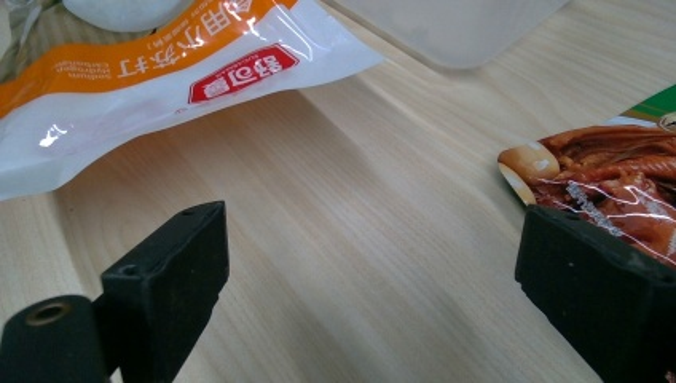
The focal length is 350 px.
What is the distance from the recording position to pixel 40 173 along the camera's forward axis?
112mm

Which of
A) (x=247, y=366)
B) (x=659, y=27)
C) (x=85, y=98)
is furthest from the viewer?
(x=659, y=27)

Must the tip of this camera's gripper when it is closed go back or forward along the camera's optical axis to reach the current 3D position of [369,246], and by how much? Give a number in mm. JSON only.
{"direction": "forward", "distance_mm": 21}

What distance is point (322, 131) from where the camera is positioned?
0.166 metres

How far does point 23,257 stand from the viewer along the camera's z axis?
0.443 ft

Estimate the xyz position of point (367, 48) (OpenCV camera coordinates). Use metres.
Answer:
(0.012, -0.057, 0.138)

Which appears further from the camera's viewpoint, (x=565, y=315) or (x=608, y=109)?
(x=608, y=109)

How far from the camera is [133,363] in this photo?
61mm

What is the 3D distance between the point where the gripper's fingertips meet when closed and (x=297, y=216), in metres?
0.039

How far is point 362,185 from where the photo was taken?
148 mm

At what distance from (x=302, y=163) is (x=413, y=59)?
0.091m

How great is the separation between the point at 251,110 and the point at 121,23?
80 millimetres

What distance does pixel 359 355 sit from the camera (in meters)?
0.113

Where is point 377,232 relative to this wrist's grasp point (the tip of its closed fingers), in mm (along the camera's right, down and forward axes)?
(7, 9, 24)

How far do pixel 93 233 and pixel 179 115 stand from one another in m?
0.062

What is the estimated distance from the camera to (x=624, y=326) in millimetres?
62

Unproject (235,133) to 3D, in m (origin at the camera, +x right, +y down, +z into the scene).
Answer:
(-0.049, -0.028, 0.167)

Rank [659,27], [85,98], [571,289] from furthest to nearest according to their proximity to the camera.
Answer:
[659,27], [85,98], [571,289]

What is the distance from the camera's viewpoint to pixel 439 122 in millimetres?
167

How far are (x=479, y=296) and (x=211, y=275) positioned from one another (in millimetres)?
91

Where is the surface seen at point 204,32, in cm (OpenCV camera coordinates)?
(-6.1, -7.3, 15.9)

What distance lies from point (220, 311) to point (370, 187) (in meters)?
0.075

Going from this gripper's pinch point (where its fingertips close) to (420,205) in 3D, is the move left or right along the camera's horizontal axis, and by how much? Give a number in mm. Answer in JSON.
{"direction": "right", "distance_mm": 25}

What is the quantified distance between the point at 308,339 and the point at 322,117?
0.102m

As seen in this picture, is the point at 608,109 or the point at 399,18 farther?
the point at 399,18

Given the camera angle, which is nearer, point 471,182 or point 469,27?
point 471,182

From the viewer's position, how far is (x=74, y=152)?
120mm
